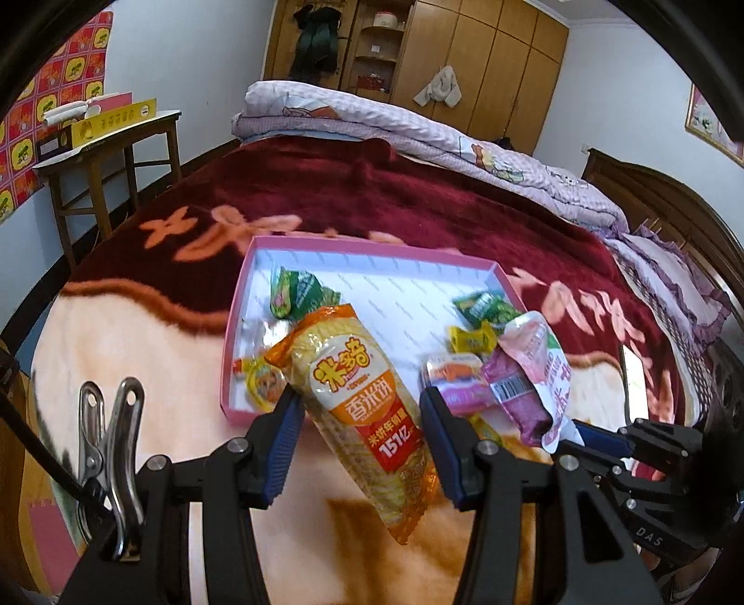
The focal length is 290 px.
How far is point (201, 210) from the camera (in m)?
0.33
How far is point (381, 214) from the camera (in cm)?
41.3
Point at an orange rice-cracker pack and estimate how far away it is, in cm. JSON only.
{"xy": [360, 406], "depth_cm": 10.3}
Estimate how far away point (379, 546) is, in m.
0.14
